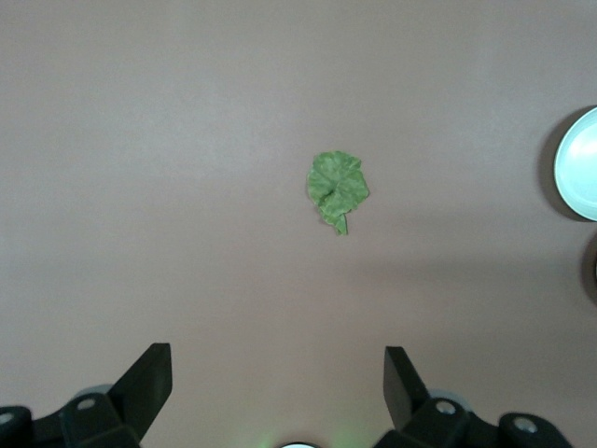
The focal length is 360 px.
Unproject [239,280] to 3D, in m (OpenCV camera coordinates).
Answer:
(-0.116, 0.098, 0.678)

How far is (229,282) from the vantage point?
0.679 metres

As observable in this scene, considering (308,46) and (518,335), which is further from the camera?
(518,335)

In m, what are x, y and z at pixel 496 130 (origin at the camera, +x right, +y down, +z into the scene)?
(0.334, -0.167, 0.614)

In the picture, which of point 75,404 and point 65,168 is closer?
point 75,404

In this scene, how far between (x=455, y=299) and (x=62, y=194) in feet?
2.481

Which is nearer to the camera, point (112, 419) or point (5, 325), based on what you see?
point (112, 419)

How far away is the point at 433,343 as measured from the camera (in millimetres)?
675

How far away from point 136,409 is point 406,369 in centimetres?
9.4

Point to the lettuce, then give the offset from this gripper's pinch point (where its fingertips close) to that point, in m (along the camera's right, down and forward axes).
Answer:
(338,187), offset (0.075, -0.134, 0.475)

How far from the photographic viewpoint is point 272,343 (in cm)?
69.3

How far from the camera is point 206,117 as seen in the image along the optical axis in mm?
636

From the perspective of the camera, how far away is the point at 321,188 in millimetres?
642

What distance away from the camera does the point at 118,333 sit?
70.8cm

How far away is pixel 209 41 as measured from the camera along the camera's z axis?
24.30 inches

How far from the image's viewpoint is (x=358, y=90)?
0.616m

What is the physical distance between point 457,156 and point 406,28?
0.757ft

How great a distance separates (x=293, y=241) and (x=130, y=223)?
307 mm
